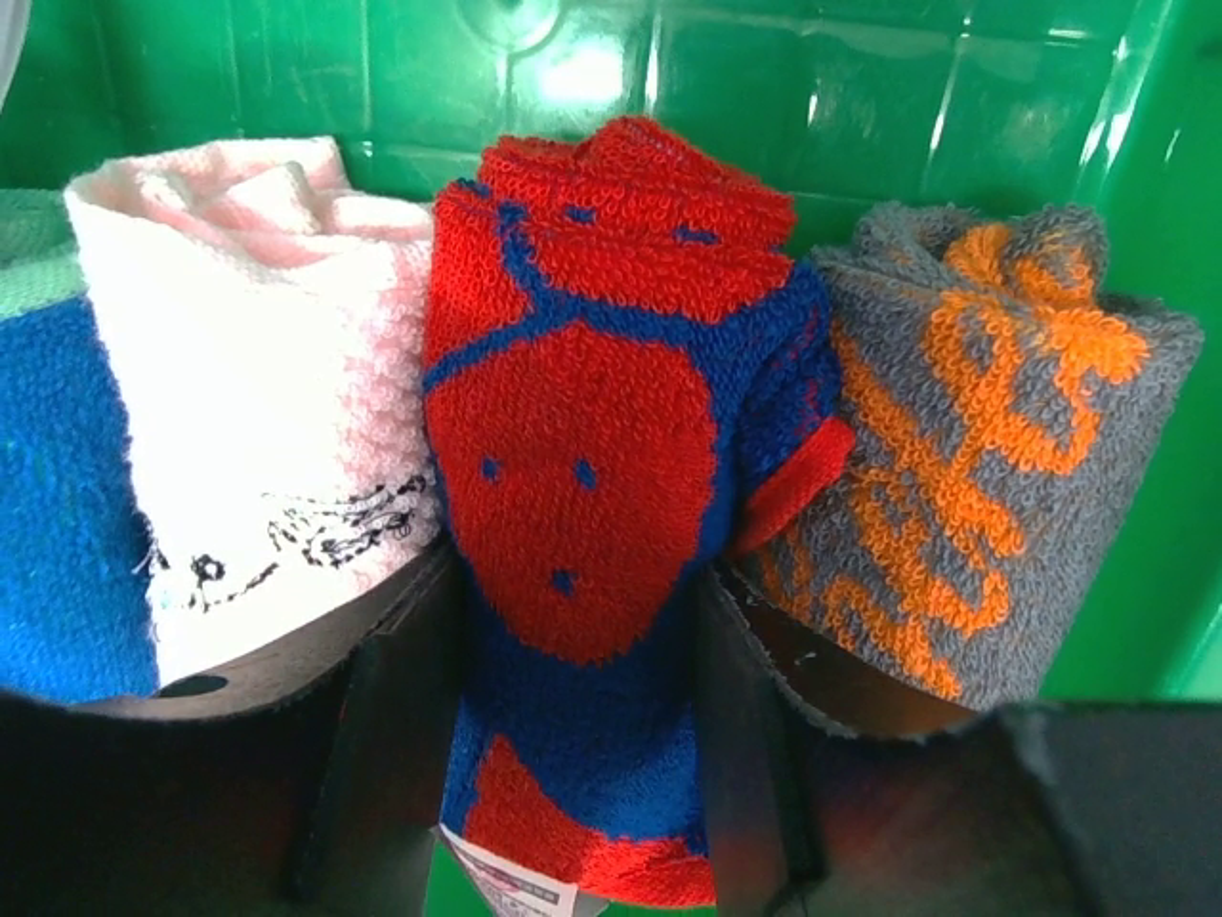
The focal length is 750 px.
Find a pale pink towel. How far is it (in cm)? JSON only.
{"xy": [256, 287], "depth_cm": 10.4}
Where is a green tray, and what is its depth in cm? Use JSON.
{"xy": [1003, 106], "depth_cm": 12.8}
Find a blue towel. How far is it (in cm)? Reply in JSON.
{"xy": [73, 535], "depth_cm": 11.7}
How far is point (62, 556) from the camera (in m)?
0.118
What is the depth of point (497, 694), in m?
0.130
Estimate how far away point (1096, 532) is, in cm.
10.7
